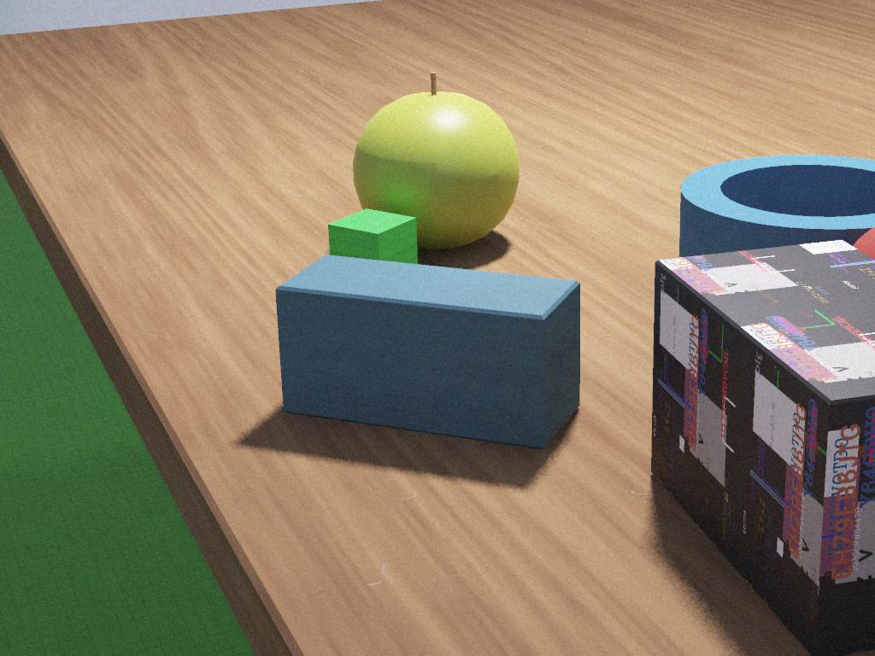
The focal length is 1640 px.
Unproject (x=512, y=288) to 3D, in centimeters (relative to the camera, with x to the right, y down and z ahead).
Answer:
(2.5, -1.3, 55.6)

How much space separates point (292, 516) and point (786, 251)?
0.173 meters

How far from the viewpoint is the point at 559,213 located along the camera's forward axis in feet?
2.633

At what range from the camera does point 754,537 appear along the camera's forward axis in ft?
1.478

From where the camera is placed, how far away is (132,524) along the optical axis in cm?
225.6

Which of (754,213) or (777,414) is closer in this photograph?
(777,414)

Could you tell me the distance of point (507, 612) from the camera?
0.449m

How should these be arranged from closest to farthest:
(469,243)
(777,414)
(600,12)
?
(777,414)
(469,243)
(600,12)

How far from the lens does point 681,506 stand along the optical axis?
0.504m

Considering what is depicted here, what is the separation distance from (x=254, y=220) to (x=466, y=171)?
0.138 meters

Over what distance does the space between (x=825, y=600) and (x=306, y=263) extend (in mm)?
374

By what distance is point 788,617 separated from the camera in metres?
0.435

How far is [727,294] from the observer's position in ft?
1.543

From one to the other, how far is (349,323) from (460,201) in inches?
6.79

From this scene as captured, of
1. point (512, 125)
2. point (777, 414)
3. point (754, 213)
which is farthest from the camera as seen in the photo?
point (512, 125)

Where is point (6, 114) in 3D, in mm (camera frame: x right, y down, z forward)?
(-274, -135, 1040)

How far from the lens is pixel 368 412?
0.567 meters

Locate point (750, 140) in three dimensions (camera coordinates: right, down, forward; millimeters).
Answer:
(177, -106, 925)

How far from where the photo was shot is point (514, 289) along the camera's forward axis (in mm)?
554

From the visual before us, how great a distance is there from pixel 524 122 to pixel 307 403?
1.450 feet

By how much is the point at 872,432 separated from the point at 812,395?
0.66 inches

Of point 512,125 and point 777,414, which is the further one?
point 512,125
